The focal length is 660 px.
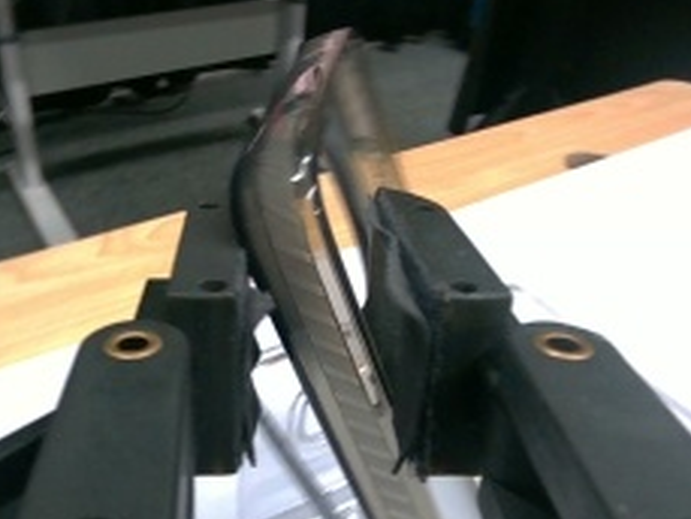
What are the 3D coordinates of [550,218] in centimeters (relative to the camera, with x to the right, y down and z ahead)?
(11.6, -2.3, 39.4)

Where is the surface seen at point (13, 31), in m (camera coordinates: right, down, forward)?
(-0.702, -0.484, 1.311)

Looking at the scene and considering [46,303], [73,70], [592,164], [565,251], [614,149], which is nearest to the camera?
[46,303]

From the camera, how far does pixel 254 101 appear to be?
6.939ft

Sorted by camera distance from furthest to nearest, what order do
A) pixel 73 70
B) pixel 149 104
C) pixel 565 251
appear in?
pixel 149 104, pixel 73 70, pixel 565 251

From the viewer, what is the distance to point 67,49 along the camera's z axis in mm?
1464

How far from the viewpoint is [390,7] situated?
98.12 inches

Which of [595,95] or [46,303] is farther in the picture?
[595,95]

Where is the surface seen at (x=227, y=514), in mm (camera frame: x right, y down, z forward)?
(-38, 82, 204)

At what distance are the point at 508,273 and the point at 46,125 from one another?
70.67 inches

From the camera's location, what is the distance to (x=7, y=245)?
1.374 m

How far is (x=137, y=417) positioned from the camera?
0.062 m

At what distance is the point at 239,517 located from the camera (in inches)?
8.02

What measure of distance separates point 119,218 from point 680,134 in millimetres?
1229

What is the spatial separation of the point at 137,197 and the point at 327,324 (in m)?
1.558

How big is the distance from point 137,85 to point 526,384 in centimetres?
208.9

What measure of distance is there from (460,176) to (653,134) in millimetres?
202

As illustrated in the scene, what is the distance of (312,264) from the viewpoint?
3.69 inches

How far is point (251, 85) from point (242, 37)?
1.617ft

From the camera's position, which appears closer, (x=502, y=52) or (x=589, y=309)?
(x=589, y=309)

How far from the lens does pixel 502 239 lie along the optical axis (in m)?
0.368

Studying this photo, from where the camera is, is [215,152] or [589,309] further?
[215,152]

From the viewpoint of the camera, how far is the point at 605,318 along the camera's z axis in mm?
322
